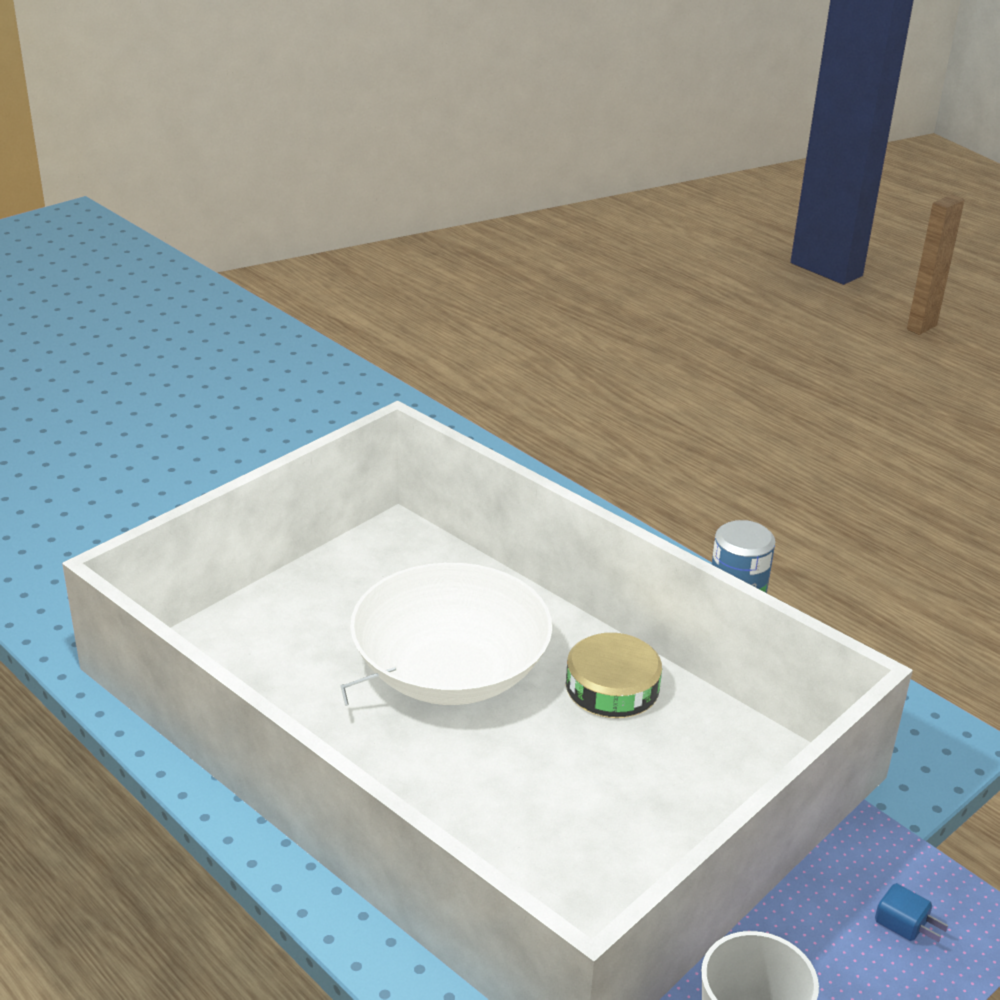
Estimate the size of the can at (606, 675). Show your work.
True span ≈ 8.4 cm
Edge pixels: (566, 675), (661, 675)
Apparent span = 661 - 566 = 95 px
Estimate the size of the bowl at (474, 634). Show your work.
True span ≈ 17.7 cm
Edge pixels: (352, 634), (550, 634)
Apparent span = 550 - 352 = 198 px
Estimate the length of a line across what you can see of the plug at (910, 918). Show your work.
True span ≈ 3.4 cm
Edge pixels: (901, 936), (923, 897)
Apparent span = √((923 - 901)² + (936 - 897)²) = 45 px
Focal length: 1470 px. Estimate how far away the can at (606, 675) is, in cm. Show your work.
Depth = focal length × true span / apparent span = 1470 × 8.4 / 95 = 130.0 cm
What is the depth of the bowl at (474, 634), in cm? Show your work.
Depth = focal length × true span / apparent span = 1470 × 17.7 / 198 = 131.4 cm
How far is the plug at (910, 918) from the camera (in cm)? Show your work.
Depth = focal length × true span / apparent span = 1470 × 3.4 / 45 = 111.1 cm
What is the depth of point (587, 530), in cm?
137.0
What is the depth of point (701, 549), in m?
2.556
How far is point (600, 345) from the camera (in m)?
3.172
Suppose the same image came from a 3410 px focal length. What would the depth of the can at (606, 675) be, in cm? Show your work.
Depth = focal length × true span / apparent span = 3410 × 8.4 / 95 = 301.5 cm
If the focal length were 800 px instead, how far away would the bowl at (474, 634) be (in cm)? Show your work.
Depth = focal length × true span / apparent span = 800 × 17.7 / 198 = 71.5 cm
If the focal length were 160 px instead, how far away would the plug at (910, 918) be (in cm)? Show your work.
Depth = focal length × true span / apparent span = 160 × 3.4 / 45 = 12.1 cm
